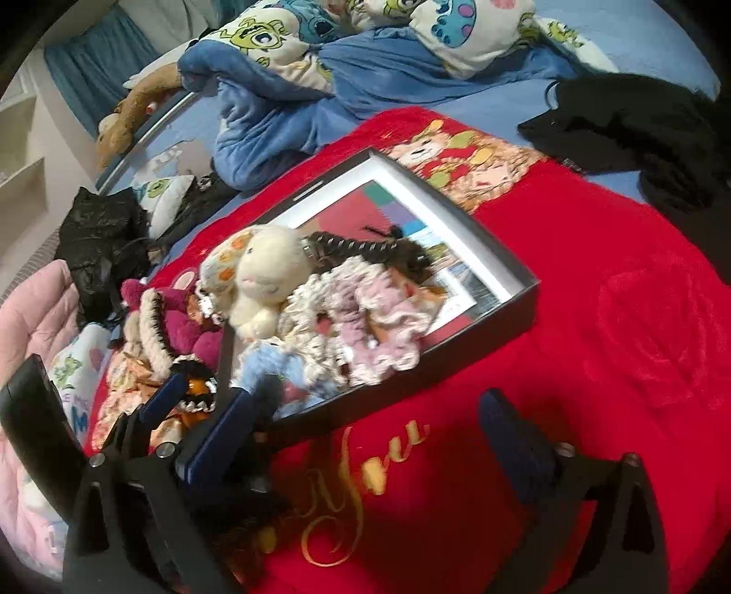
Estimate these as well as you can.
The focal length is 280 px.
How much distance separates the camera from point (393, 326)? Measure in cm. Digits only.
12.1
How much distance lies between point (340, 228) and point (160, 248), point to point? Measure in cm. Digits only.
90.2
From where this photo was taken, how far away is point (340, 228)? Measure in cm. Digits only.
30.0
quick check: point (224, 252) or point (537, 363) closer to cam?
point (537, 363)
I'd like the distance from the camera to point (196, 178). Measure in cm. Digits only.
102.1
Would you say point (160, 248) lies more than 200 centimetres from where the camera is? Return a boolean.
false
